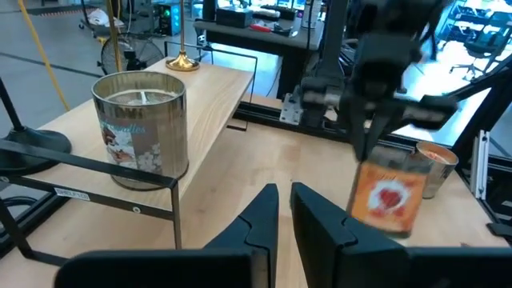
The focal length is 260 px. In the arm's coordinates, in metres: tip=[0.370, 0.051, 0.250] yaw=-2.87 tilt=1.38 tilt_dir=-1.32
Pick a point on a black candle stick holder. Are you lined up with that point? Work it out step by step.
Black candle stick holder: at (18, 164)
Where the gripper would land if lowered vertically: below the picture
Offset right in the picture ≈ -0.219 m
Offset up in the picture ≈ 0.108 m
Picture right, in the arm's axes = (cos(yaw), sin(yaw)) = (cos(-2.87), sin(-2.87)) = (-0.963, -0.268)
Picture up, in the arm's axes = (-sin(yaw), cos(yaw)) = (0.268, -0.963)
Move = offset right × picture right + offset up × picture up = -0.219 × (-0.963, -0.268) + 0.108 × (0.268, -0.963) = (0.240, -0.045) m
Goal = tip + move = (0.370, 0.051) + (0.240, -0.045) = (0.610, 0.006) m
Length of the move = √(0.240² + (-0.045)²) = 0.244 m
Lined up (within 0.02 m)? 0.244 ≥ 0.02, so no
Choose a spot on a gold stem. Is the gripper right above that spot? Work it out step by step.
Gold stem: at (114, 35)
Where the gripper would land if lowered vertically: below the picture
Offset right in the picture ≈ -0.212 m
Offset up in the picture ≈ 0.298 m
Picture right, in the arm's axes = (cos(yaw), sin(yaw)) = (cos(-2.87), sin(-2.87)) = (-0.963, -0.268)
Picture up, in the arm's axes = (-sin(yaw), cos(yaw)) = (0.268, -0.963)
Move = offset right × picture right + offset up × picture up = -0.212 × (-0.963, -0.268) + 0.298 × (0.268, -0.963) = (0.284, -0.230) m
Goal = tip + move = (0.370, 0.051) + (0.284, -0.230) = (0.654, -0.179) m
Length of the move = √(0.284² + (-0.230)²) = 0.365 m
Lined up (within 0.02 m)? 0.365 ≥ 0.02, so no
